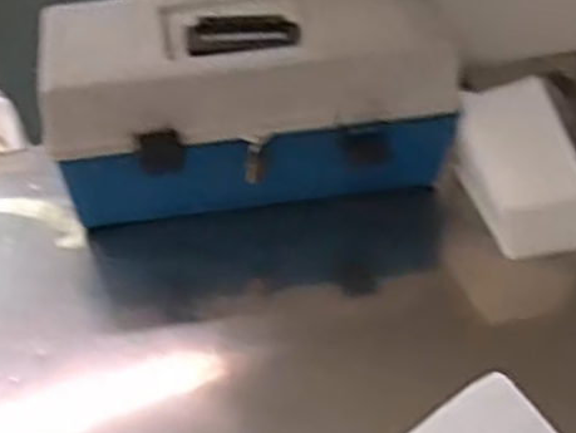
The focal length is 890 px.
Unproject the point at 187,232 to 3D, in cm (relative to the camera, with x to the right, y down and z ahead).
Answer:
(-10.9, 1.8, 96.2)

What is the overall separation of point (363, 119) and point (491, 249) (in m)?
0.20

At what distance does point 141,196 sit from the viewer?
0.91 metres

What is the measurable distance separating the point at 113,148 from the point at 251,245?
0.20 metres

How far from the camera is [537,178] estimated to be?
2.855 ft

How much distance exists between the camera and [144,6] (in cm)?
95.4

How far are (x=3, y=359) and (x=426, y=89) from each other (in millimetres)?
479

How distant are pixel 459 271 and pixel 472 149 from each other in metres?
0.14

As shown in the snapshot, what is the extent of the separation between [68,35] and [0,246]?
0.23 m

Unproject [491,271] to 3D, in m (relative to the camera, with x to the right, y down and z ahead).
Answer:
(0.208, 0.058, 0.936)

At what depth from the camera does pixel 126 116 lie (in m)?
0.84

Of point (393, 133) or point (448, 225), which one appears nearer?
point (393, 133)

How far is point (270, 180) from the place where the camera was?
35.91 inches

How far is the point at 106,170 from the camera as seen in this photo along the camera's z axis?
0.88m

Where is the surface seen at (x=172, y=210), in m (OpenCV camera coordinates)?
(-0.121, -0.006, 0.934)

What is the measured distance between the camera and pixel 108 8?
37.57 inches

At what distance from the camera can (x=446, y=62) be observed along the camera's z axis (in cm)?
88.1

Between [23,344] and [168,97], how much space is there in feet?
0.90

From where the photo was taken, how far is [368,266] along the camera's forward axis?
997 millimetres

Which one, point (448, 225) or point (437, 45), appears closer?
point (437, 45)
